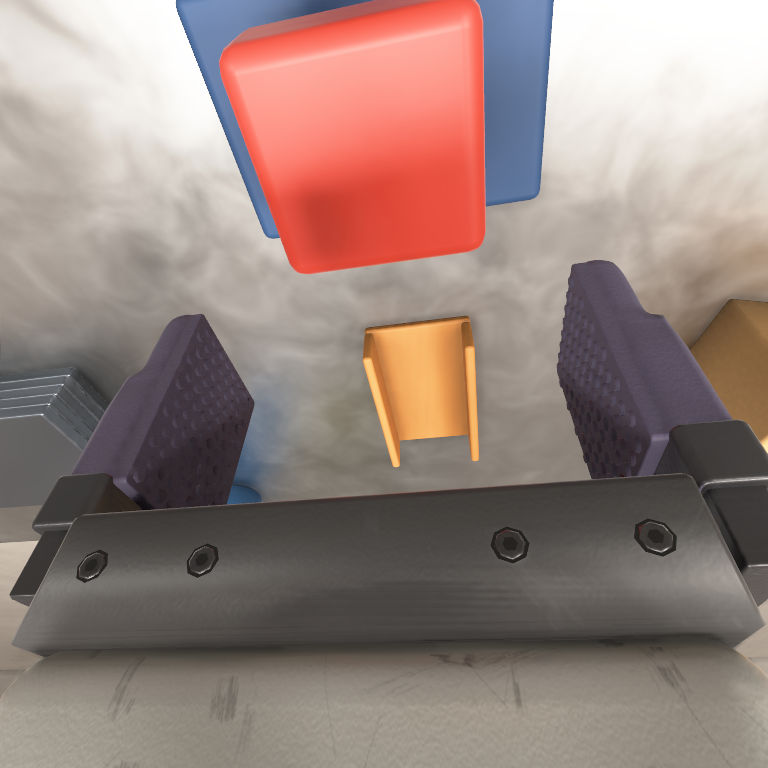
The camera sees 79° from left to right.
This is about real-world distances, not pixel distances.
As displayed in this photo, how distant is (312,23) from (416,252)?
0.087 m

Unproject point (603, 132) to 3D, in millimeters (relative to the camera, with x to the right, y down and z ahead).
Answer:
(135, -154, 283)

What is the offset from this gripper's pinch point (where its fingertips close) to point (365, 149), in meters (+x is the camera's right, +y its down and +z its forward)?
(-0.008, -0.075, 0.040)

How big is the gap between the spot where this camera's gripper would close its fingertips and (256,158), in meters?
0.099

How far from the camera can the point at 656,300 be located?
373mm

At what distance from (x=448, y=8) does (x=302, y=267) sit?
0.107 meters

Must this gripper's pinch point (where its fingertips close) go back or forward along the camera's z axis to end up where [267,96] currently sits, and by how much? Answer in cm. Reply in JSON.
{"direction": "forward", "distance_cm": 2.8}

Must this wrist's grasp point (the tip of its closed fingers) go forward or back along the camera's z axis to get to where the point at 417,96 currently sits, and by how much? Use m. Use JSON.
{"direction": "forward", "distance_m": 0.027}

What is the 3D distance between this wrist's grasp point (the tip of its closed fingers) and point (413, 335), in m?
0.267

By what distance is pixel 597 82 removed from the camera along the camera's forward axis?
26.4cm

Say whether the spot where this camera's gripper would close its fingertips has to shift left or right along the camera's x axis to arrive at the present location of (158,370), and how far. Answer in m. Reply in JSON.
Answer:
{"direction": "left", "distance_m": 0.055}

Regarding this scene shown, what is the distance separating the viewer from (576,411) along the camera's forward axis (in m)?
0.119

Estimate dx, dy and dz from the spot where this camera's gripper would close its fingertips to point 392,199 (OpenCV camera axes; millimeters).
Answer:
(2, -62, 53)

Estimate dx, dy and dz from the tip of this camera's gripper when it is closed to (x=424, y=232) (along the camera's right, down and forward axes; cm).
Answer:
(1.6, -5.2, 6.3)

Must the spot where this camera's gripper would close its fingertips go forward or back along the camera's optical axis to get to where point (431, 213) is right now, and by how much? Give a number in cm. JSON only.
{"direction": "forward", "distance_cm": 5.7}

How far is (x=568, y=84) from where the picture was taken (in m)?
0.265

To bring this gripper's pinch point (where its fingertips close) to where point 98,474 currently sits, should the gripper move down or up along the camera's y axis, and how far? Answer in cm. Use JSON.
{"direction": "down", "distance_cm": 2.9}

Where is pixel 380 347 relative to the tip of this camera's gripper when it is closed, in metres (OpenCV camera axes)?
(-0.004, -0.021, 0.276)

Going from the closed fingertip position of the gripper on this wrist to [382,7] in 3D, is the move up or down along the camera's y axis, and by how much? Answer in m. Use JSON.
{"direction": "up", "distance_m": 0.111}

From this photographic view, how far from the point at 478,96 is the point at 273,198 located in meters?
0.085
